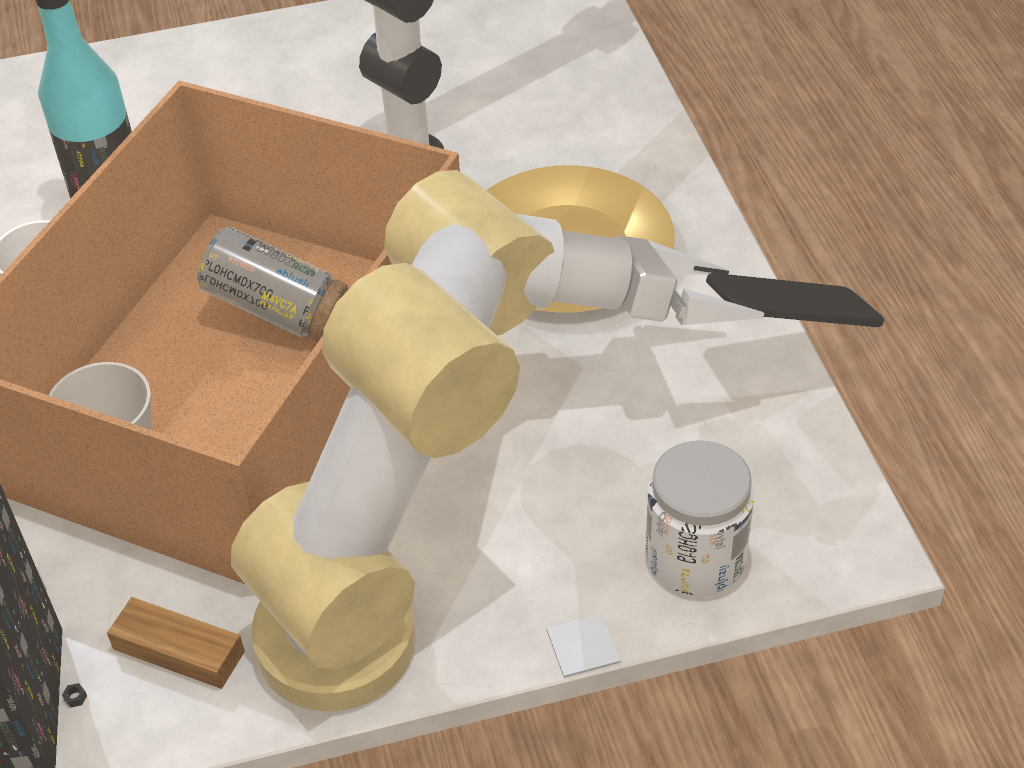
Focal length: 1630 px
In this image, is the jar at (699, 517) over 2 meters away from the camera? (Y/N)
N

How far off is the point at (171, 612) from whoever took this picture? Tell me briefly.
It's about 1.33 meters away.

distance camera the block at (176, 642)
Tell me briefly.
Depth: 1.31 meters.

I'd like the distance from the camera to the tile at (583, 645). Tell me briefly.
The depth is 1.33 meters.

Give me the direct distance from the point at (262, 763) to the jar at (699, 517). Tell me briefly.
That's roughly 0.39 meters.

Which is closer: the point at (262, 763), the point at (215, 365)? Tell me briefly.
The point at (262, 763) is nearer the lens.

